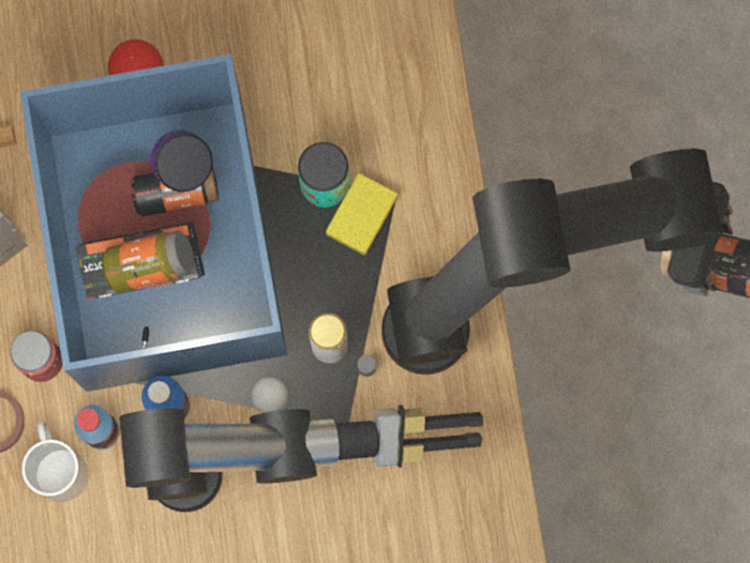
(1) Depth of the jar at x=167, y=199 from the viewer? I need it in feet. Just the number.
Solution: 9.6
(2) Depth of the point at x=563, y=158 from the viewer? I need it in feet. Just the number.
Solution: 12.6
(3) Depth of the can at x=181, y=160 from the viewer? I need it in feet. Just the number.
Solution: 9.5
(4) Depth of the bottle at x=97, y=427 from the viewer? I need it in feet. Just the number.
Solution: 9.3
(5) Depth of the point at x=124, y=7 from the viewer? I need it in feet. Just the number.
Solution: 10.2
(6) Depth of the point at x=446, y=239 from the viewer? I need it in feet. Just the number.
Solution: 10.0
